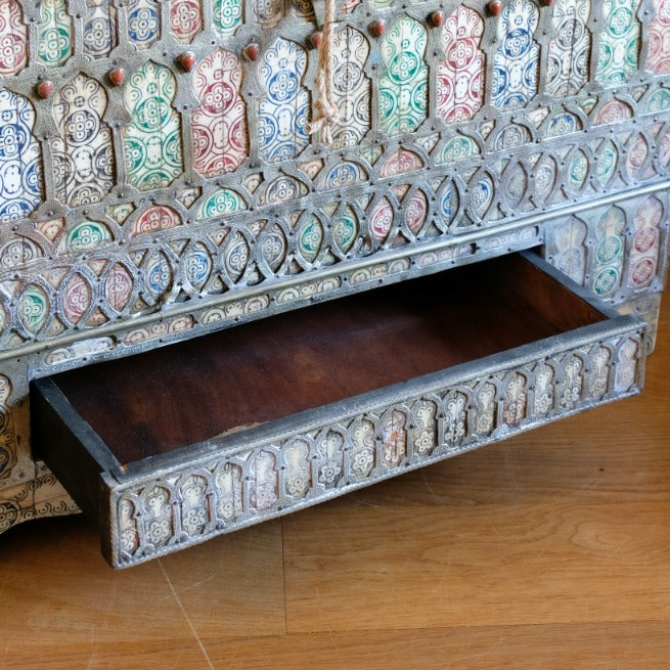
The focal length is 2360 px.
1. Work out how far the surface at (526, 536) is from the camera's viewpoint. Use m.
1.855 metres
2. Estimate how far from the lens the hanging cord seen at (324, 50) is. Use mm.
1764 millimetres
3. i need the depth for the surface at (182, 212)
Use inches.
69.2 inches
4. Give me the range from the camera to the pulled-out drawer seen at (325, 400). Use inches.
72.8 inches
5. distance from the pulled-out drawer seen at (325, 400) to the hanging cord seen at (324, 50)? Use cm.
28.4 centimetres
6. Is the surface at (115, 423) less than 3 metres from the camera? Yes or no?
yes
